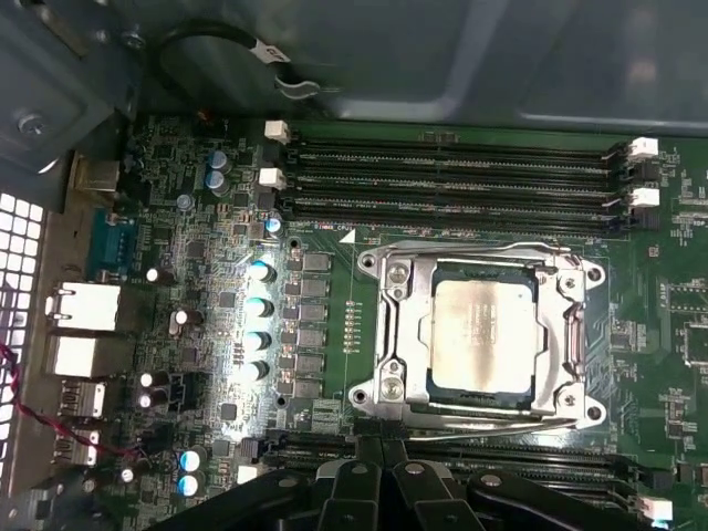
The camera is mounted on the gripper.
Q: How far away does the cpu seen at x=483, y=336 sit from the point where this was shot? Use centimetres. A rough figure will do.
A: 18
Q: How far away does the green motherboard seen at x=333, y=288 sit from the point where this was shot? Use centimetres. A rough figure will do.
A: 19
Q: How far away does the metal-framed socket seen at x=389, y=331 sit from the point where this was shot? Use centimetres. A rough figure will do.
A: 18
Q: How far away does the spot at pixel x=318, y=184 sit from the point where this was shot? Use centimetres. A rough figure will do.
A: 19
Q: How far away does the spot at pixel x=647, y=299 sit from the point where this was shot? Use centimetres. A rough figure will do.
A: 18
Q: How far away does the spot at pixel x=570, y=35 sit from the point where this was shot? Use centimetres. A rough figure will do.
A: 14
